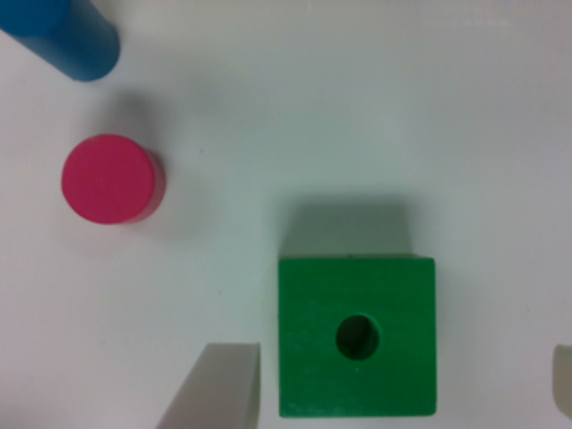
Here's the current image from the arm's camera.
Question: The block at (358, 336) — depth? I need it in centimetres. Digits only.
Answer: 23

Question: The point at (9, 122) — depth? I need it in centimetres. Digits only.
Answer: 23

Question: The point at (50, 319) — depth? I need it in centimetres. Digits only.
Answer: 23

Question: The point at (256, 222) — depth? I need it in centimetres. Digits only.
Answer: 24

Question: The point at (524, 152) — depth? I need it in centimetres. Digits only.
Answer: 24

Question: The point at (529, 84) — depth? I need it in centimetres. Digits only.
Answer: 24

